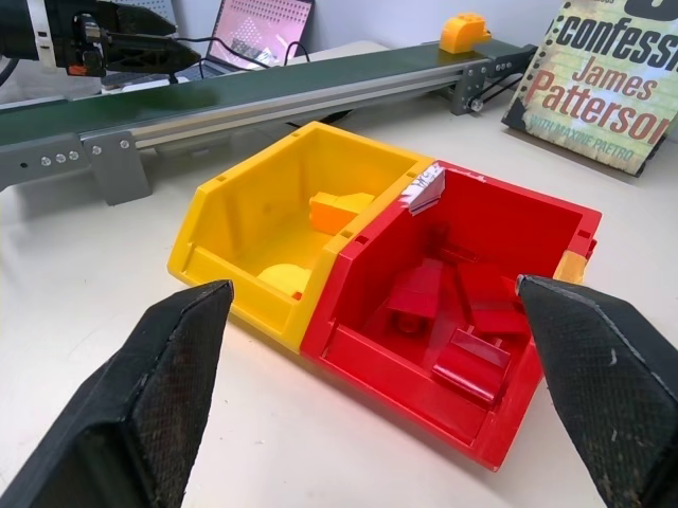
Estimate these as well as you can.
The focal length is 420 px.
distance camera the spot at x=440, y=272 I'd say 31.4cm.
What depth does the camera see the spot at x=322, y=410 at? Depth: 26.5cm.
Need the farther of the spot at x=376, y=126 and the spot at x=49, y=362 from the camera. The farther one is the spot at x=376, y=126.
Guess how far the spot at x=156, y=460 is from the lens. 6.2cm, roughly.
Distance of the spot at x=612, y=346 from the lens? The spot at x=612, y=346 sits about 6.9cm away.
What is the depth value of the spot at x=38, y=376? It's roughly 28.2cm from the lens.
